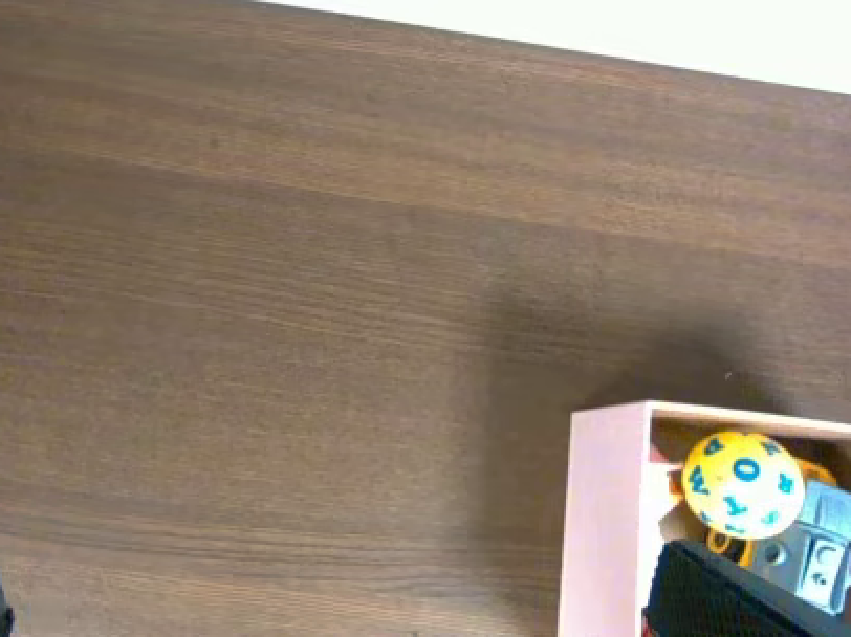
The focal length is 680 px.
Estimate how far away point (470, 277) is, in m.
0.501
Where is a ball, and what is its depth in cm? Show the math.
Location: (740, 472)
Opposite edges: (743, 432), (743, 537)
Size in pixels = 537 − 432 = 105 px
Actual size ≈ 6.2 cm
Depth = focal length × actual size ÷ size in pixels = 680 × 6.2 ÷ 105 = 40.2 cm
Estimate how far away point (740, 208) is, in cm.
52.5
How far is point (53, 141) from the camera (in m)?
0.497
